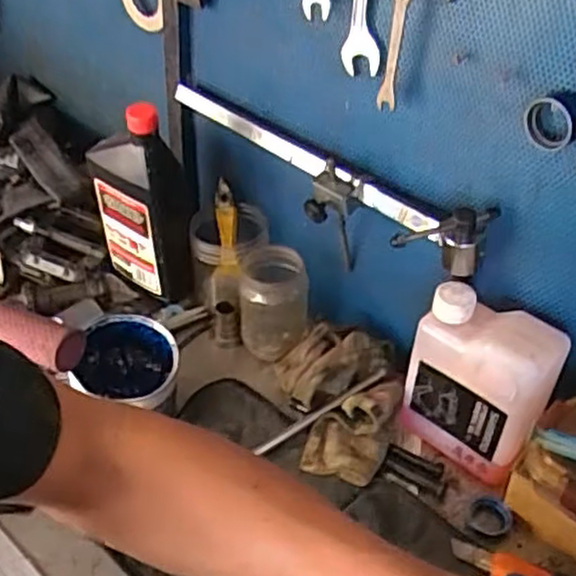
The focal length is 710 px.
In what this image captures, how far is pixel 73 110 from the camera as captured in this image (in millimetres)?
1034

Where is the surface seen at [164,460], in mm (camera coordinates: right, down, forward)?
(-66, 94, 384)

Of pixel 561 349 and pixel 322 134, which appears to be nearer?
pixel 561 349

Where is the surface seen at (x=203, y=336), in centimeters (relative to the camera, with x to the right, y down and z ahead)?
(-9.7, 5.7, 82.2)

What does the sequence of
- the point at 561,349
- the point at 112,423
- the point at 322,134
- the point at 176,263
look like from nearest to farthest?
the point at 112,423, the point at 561,349, the point at 322,134, the point at 176,263

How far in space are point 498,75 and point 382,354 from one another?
323 mm

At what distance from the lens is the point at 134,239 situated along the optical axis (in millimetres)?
814

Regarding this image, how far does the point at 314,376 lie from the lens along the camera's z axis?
0.710m

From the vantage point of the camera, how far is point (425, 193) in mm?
664

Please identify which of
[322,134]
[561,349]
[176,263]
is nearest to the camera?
[561,349]

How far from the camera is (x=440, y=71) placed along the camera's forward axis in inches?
23.09

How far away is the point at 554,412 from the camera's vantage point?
594mm

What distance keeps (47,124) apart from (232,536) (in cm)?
79.5

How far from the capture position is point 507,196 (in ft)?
1.953

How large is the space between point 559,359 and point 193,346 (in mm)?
410

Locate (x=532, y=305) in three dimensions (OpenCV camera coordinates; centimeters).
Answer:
(21.6, 1.6, 61.9)

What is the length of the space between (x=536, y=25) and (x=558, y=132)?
0.078 metres

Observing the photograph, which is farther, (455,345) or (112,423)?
(455,345)

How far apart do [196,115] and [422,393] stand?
385 millimetres

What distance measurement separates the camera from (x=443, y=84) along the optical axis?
59.0 cm

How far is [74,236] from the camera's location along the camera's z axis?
35.70 inches

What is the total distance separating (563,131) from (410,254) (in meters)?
0.188
